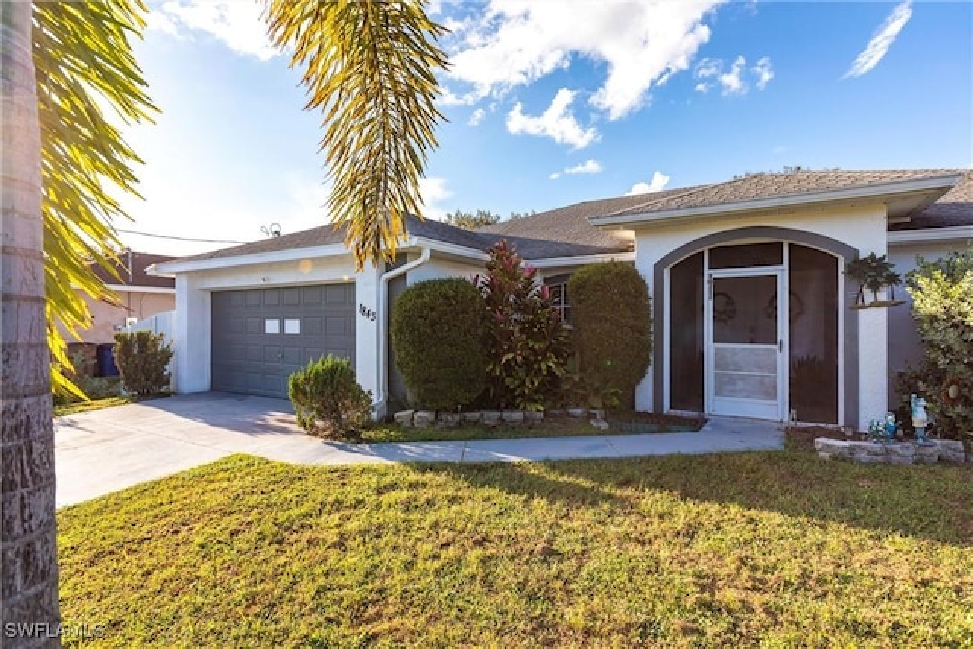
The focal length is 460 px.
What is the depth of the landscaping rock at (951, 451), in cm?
557.4
